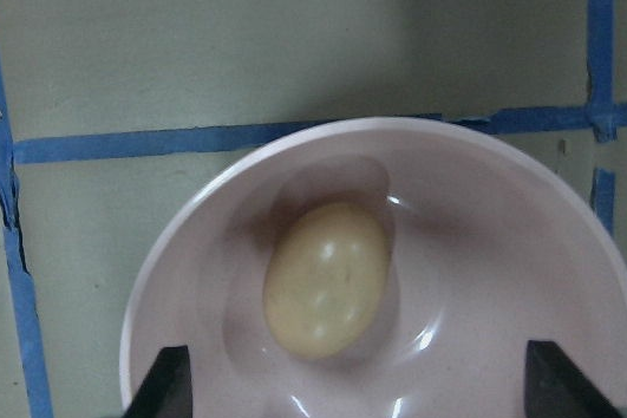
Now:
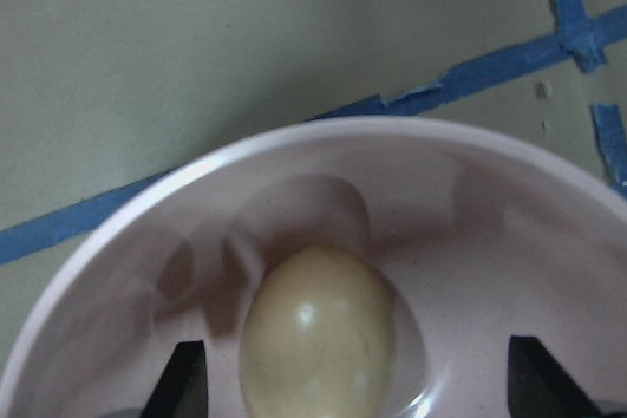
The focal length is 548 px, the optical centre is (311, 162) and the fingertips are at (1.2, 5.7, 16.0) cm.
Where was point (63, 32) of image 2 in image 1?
out of view
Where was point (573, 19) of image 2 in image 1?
[601, 100]
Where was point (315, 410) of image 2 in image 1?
[312, 318]
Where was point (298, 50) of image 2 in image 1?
[390, 62]
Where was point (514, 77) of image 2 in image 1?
[545, 130]
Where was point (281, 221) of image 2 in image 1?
[329, 181]
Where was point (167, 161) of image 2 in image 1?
[267, 116]
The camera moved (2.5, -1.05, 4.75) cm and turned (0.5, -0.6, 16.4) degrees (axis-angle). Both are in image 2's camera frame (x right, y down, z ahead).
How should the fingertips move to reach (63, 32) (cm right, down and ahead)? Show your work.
In image 1: out of view, so can't triangulate
Depth by eye ≈ 16.0 cm
Right of the camera = (x - centre x) × depth / focal length = (63 - 311) × 16.0 / 548 = -7.2 cm
Down from the camera = (y - centre y) × depth / focal length = (32 - 162) × 16.0 / 548 = -3.8 cm
From the fingertips = (right, down, depth) - fingertips = (-7.2, -3.8, 16.0) - (1.2, 5.7, 16.0) = (-8.4, -9.5, 0.0) cm
Between the fingers? no
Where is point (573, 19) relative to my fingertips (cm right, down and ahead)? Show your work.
In image 1: (601, 100)
Lens distortion: small
With the camera's turn undone = (601, 100) rotated by (-0.5, 0.6, -16.4) degrees = (579, 24)
Parallax in x = 579 - 573 = 6 px, too small to triangulate
Depth by eye ≈ 16.3 cm
Right of the camera = (x - centre x) × depth / focal length = (573 - 311) × 16.3 / 548 = 7.8 cm
Down from the camera = (y - centre y) × depth / focal length = (19 - 162) × 16.3 / 548 = -4.3 cm
From the fingertips = (right, down, depth) - fingertips = (7.8, -4.3, 16.3) - (1.2, 5.7, 16.0) = (6.6, -10.0, 0.3) cm
Between the fingers? no
